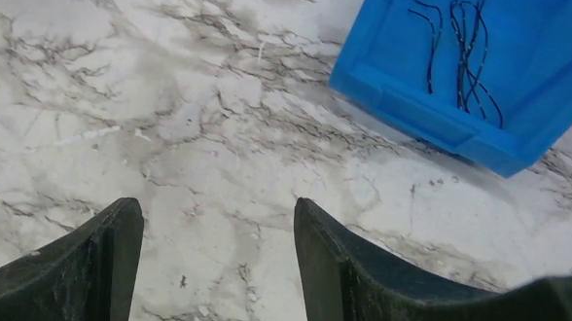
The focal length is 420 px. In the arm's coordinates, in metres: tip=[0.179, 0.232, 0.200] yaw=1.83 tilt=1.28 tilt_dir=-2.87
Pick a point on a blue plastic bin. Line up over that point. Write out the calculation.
Blue plastic bin: at (562, 8)
Going straight down, the gripper lands at: (238, 275)
Gap right in the image ≈ 0.291 m
Gap up in the image ≈ 0.221 m
Image right, in the arm's axes = (cos(yaw), sin(yaw)) = (cos(1.83), sin(1.83)) = (-0.256, 0.967)
Image up, in the arm's axes = (-sin(yaw), cos(yaw)) = (-0.967, -0.256)
Move = gap right × image right + gap up × image up = 0.291 × (-0.256, 0.967) + 0.221 × (-0.967, -0.256) = (-0.288, 0.225) m
Target = tip + move = (0.179, 0.232) + (-0.288, 0.225) = (-0.109, 0.457) m
Distance to move = √((-0.288)² + 0.225²) = 0.365 m
Already lined up (within 0.02 m)? 0.365 ≥ 0.02, so no
